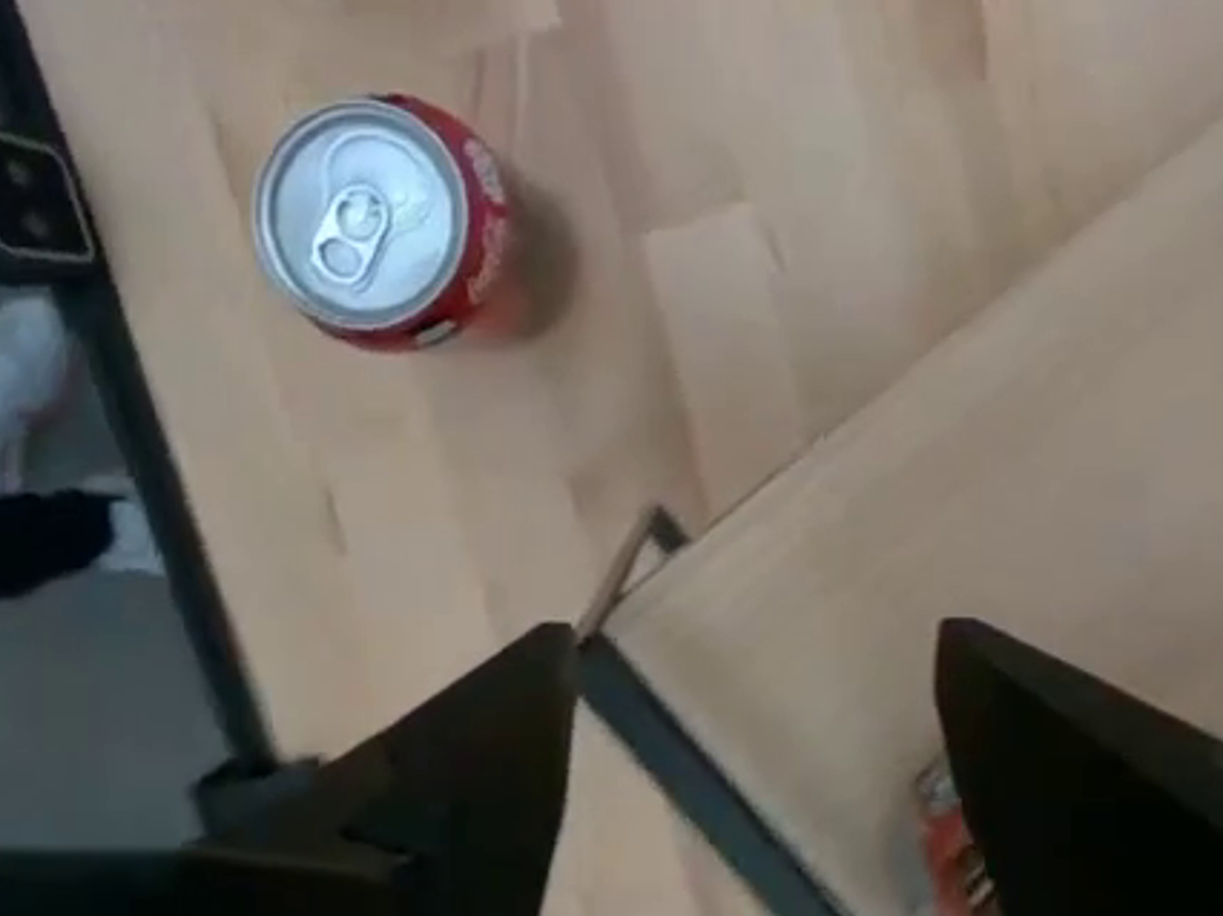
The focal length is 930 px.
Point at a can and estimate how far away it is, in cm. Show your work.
Location: (383, 219)
Opposite edges: (254, 222), (512, 222)
Size in the image = 512 - 254 = 258 px
Physical size ~ 6.2 cm
Distance from the camera = focal length * physical size / size in the image = 930 * 6.2 / 258 = 22.3 cm
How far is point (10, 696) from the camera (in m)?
1.302
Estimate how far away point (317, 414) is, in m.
0.359
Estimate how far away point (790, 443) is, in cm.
34.7
